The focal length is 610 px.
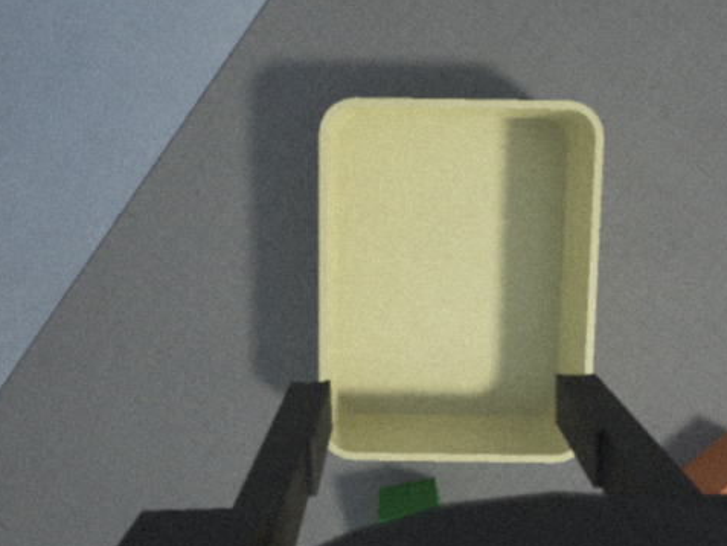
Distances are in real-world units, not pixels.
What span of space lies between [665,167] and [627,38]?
77 millimetres

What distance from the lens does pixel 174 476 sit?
39.6 centimetres

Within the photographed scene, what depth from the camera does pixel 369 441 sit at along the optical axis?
34.0 cm

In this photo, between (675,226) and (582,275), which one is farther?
(675,226)

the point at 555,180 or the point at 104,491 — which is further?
the point at 104,491

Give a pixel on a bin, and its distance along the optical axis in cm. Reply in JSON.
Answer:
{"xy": [456, 273], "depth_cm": 36.1}

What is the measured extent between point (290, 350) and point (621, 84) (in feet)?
0.821

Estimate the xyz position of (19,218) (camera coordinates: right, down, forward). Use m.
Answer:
(-0.731, -0.117, 1.350)

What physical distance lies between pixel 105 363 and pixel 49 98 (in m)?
1.125

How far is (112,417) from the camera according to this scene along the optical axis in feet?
1.286

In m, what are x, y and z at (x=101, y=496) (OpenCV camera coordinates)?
(-0.162, 0.138, 0.401)

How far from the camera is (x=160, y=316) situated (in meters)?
0.380

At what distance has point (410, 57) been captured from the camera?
345mm

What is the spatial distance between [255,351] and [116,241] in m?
0.105

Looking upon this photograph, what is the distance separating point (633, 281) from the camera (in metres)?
0.357

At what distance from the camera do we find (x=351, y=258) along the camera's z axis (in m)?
0.363

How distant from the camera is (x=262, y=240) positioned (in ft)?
1.208

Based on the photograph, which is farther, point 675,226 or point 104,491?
point 104,491
